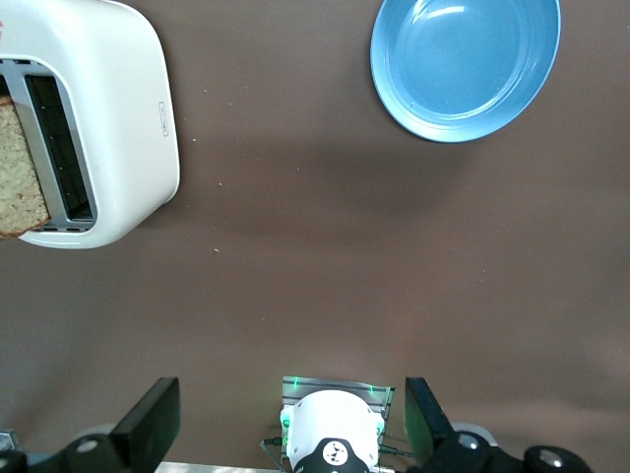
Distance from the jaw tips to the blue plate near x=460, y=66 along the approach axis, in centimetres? 28.9 cm
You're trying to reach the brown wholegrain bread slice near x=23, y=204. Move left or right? left
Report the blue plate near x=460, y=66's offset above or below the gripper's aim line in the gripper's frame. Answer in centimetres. up: 23.6 cm
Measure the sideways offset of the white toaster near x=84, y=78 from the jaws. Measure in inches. left: 7.1 in
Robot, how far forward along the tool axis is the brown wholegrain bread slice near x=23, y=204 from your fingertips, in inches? 6.9 in
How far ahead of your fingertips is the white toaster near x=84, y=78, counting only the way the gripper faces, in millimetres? 158 mm
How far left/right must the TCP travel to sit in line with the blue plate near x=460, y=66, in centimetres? right: 17.1 cm
